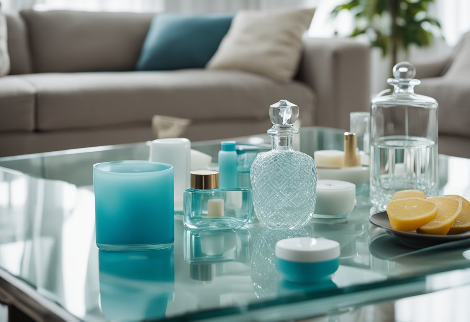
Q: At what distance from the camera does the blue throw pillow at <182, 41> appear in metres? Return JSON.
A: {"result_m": 3.51}
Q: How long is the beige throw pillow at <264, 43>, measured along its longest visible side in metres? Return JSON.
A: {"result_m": 0.39}
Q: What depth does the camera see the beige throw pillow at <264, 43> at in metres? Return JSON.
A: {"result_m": 3.36}
